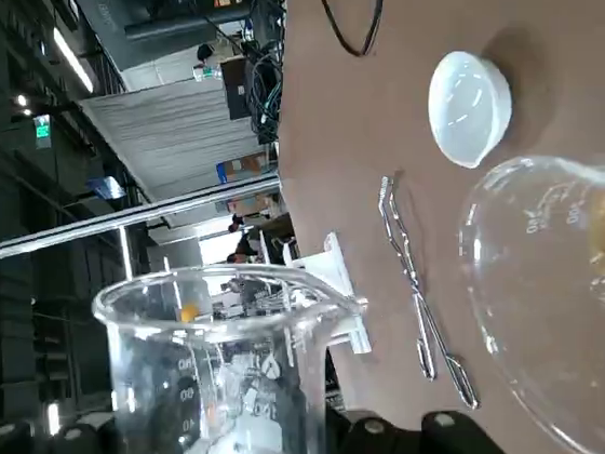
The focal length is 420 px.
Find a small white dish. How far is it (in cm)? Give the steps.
Pixel: (469, 105)
Edges: (444, 152), (489, 61)
Apparent size = √((489 − 444)² + (152 − 61)²) = 102 px
Physical size ≈ 6.2 cm
Depth = focal length × physical size / apparent size = 420 × 6.2 / 102 = 25.5 cm
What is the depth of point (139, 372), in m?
0.096
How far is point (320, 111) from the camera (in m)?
0.658
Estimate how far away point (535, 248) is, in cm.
22.8
